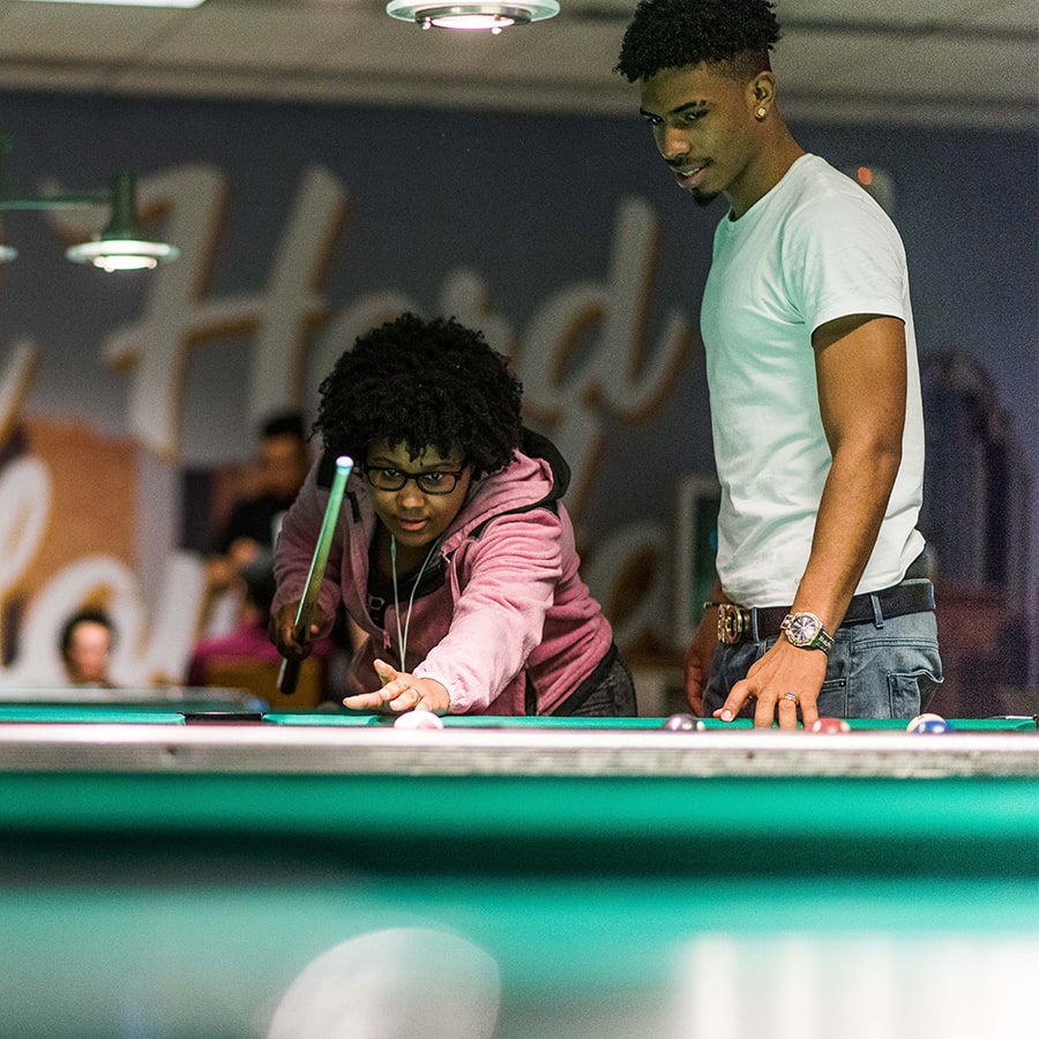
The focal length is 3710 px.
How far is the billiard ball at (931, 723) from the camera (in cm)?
402.3
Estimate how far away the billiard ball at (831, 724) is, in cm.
387.1
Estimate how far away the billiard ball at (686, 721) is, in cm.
395.5
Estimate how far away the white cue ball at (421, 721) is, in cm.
381.8
